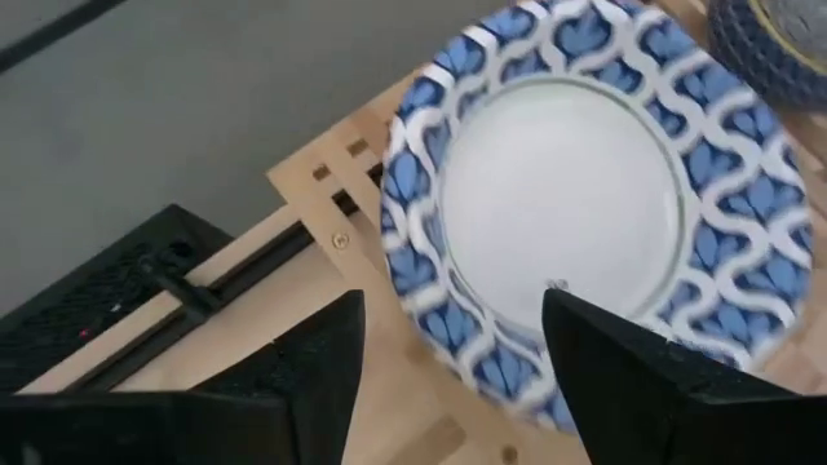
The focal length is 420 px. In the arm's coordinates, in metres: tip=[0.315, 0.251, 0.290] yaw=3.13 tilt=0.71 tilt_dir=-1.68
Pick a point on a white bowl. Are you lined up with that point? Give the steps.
White bowl: at (569, 194)
Going straight down, the gripper lands at: (429, 340)
Gap right in the image: about 0.081 m
Gap up in the image: about 0.081 m
Image right, in the arm's axes = (cos(yaw), sin(yaw)) = (cos(3.13), sin(3.13)) = (-1.000, 0.012)
Image up, in the arm's axes = (-sin(yaw), cos(yaw)) = (-0.012, -1.000)
Move = gap right * image right + gap up * image up = 0.081 * (-1.000, 0.012) + 0.081 * (-0.012, -1.000) = (-0.082, -0.080) m
New position = tip + move = (0.315, 0.251) + (-0.082, -0.080) = (0.233, 0.171) m
Length of the move = sqrt((-0.082)^2 + (-0.080)^2) = 0.115 m
Lined up (within 0.02 m)? 0.115 >= 0.02, so no
